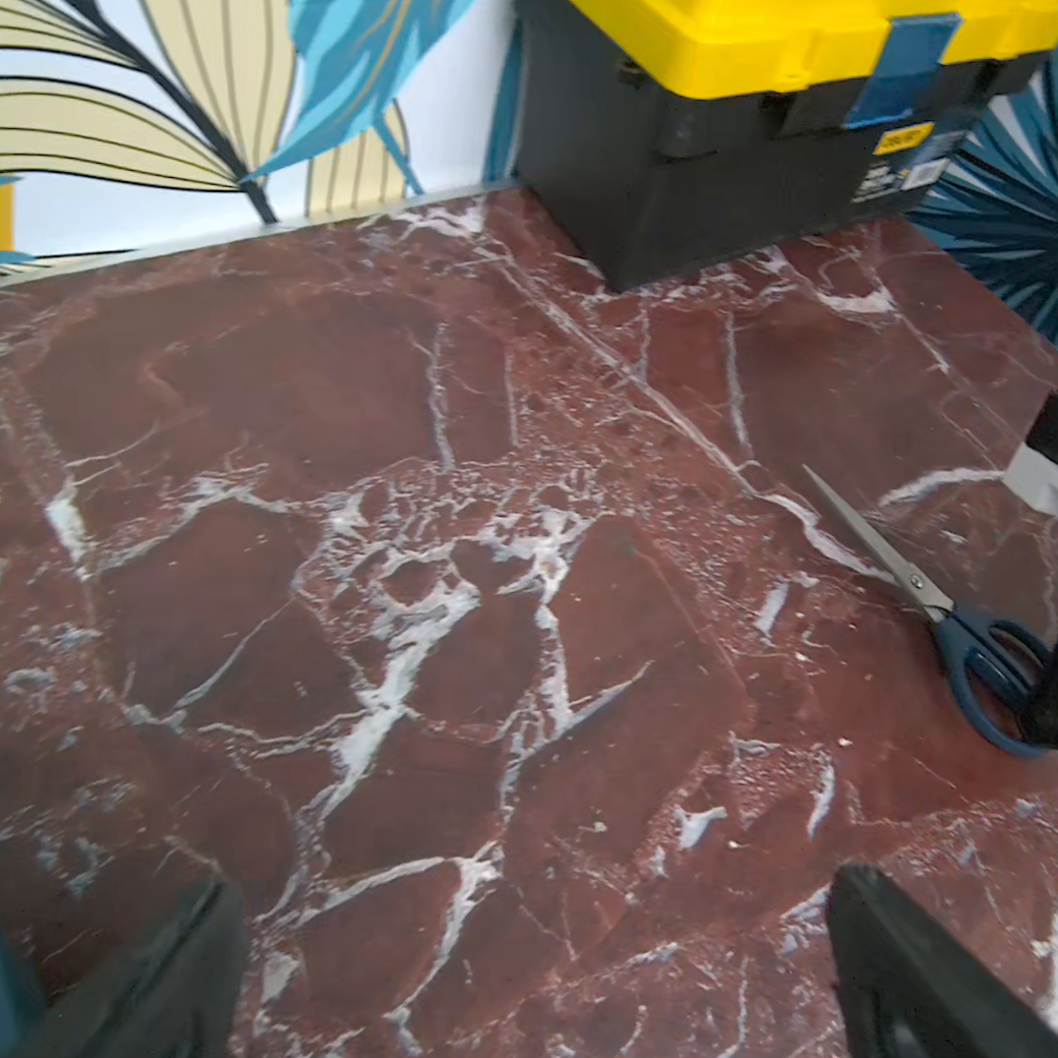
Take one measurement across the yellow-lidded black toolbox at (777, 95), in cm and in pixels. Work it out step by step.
Physical size: about 33.5 cm
Opposite edges: (526, 95), (996, 95)
Apparent size = 996 - 526 = 470 px
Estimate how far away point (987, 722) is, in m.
0.33
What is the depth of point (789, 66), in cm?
36.3
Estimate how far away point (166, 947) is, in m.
0.08
